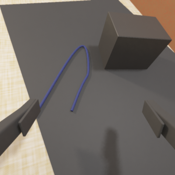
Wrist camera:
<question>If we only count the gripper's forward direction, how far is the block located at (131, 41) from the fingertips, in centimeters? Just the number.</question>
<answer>8.4</answer>
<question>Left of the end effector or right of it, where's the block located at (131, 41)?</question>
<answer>right</answer>
